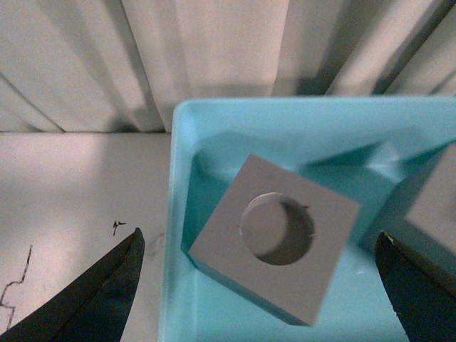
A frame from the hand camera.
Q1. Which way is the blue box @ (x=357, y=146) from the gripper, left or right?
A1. right

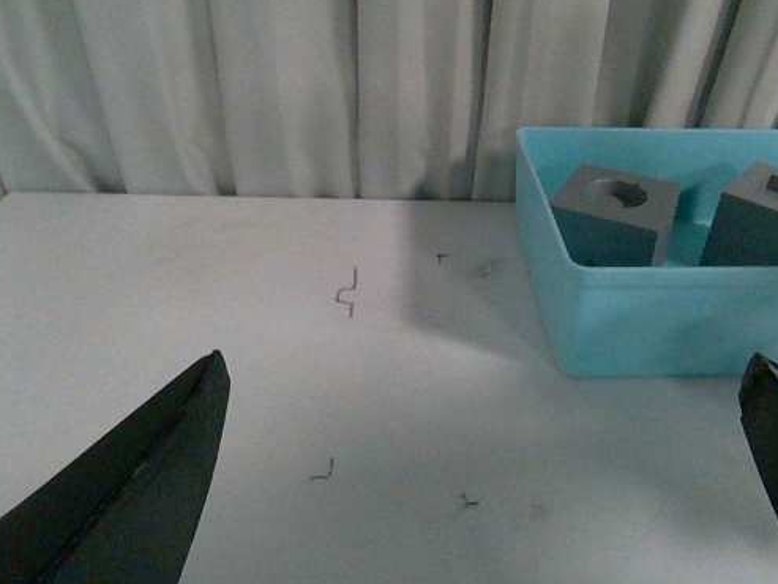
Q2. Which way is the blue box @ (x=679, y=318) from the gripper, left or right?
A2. right

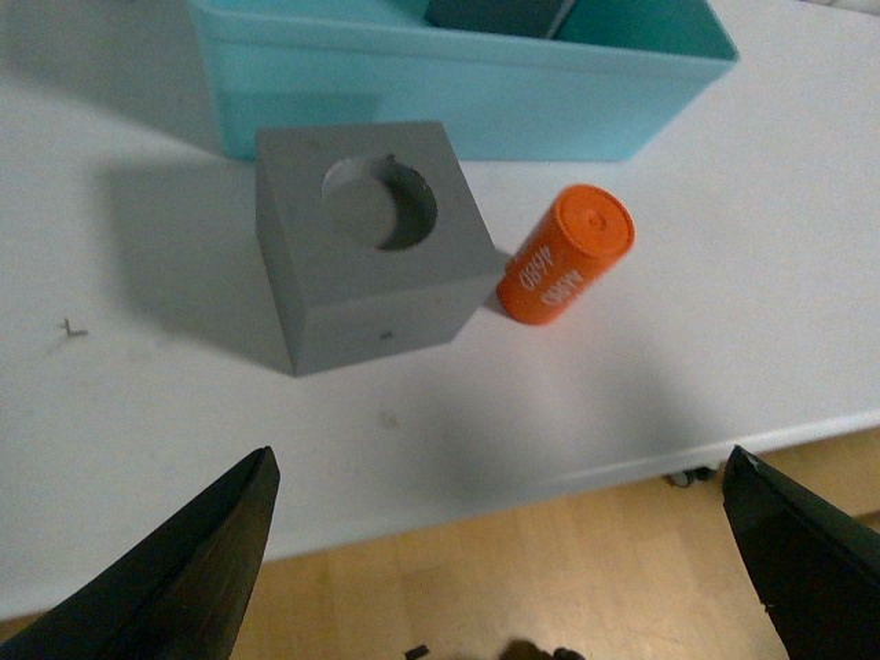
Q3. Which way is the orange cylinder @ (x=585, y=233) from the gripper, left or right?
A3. right

